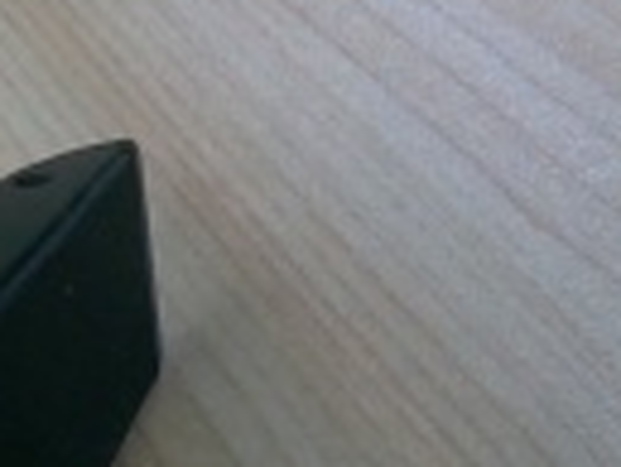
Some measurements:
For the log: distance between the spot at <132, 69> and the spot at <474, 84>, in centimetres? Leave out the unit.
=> 3.8
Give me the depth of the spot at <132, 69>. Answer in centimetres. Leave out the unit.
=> 12.1
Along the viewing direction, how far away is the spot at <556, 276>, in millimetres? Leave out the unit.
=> 104
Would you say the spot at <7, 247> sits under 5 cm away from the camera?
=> No.
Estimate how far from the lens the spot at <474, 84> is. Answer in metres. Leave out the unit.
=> 0.114
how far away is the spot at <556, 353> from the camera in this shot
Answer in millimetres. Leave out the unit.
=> 102
